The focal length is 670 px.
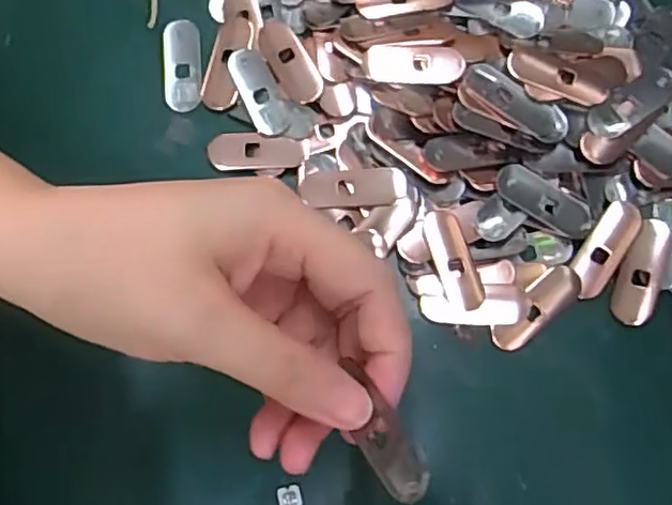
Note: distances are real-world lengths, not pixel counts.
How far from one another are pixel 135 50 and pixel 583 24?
23.3 centimetres

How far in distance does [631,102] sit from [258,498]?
0.259 metres

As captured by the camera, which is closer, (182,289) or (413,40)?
(182,289)

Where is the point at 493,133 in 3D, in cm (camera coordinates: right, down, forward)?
(7.6, -5.8, 32.2)

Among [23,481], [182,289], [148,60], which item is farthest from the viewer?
[148,60]

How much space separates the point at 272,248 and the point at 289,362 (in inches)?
1.27

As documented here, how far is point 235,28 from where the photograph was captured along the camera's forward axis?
350 millimetres

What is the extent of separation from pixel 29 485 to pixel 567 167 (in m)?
0.297

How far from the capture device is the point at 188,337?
17.7 centimetres

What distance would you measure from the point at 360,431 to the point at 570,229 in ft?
0.583

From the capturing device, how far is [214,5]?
353mm

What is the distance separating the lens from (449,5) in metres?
0.343

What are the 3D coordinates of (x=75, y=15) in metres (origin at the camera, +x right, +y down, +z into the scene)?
(-0.140, -0.127, 0.357)

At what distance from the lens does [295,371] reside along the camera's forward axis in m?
0.185

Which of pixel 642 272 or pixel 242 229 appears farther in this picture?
pixel 642 272

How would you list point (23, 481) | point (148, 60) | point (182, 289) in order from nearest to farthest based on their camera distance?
point (182, 289)
point (23, 481)
point (148, 60)

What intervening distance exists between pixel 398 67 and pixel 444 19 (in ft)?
0.126

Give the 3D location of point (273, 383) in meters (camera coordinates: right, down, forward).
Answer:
(-0.018, 0.037, 0.186)

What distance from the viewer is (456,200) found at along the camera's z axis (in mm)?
325

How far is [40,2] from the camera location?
0.357 metres

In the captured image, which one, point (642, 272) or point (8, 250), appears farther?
point (642, 272)

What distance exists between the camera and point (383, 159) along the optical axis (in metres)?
0.326

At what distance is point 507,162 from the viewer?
324 millimetres
